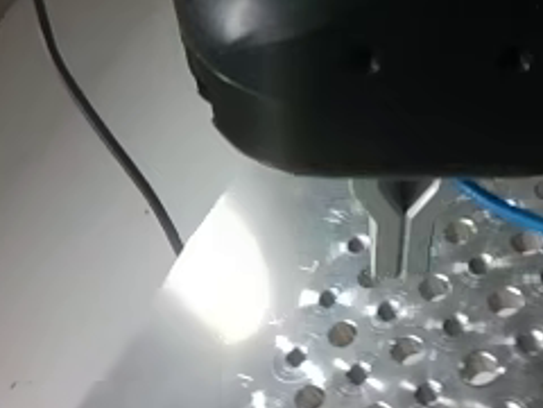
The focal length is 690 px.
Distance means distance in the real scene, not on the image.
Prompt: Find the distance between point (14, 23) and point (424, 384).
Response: About 2.519m, straight-line.

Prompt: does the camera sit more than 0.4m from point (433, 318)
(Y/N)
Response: N

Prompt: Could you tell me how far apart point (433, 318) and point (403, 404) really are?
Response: It comes to 0.026m.

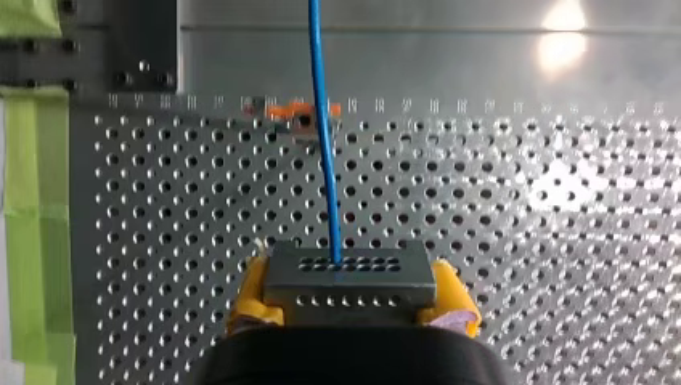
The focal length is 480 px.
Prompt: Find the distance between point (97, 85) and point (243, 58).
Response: About 0.112m, straight-line.

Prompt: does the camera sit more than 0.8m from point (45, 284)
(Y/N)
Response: N

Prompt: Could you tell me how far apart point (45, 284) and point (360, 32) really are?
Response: It comes to 0.307m.

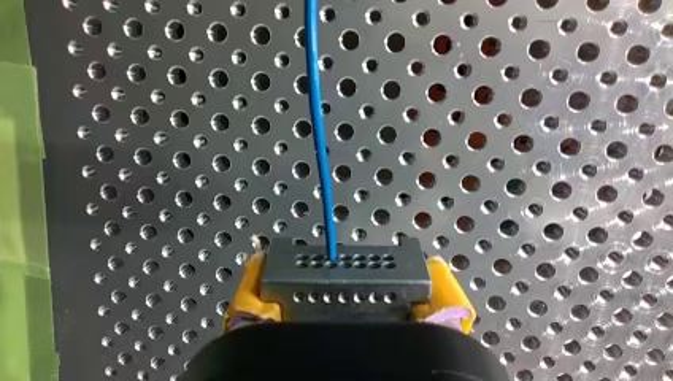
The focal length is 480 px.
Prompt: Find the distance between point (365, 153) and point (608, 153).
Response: About 0.109m, straight-line.

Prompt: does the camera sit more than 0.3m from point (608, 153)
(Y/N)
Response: N

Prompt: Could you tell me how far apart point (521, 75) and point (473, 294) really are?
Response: It comes to 0.106m.

